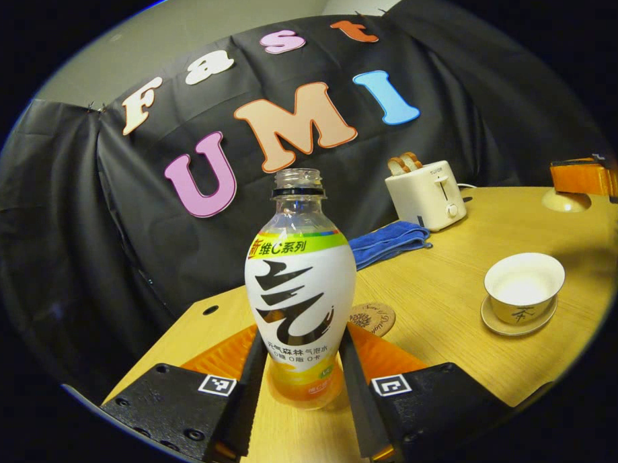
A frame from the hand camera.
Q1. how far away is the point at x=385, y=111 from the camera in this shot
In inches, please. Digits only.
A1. 25.4

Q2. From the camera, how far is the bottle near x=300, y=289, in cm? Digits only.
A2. 8.9

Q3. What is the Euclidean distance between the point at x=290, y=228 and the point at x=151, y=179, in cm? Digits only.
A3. 82.3

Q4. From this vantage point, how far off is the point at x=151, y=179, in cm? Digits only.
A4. 63.3

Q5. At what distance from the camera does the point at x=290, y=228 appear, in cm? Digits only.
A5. 9.8

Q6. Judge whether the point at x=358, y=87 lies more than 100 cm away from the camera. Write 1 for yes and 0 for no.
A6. 0

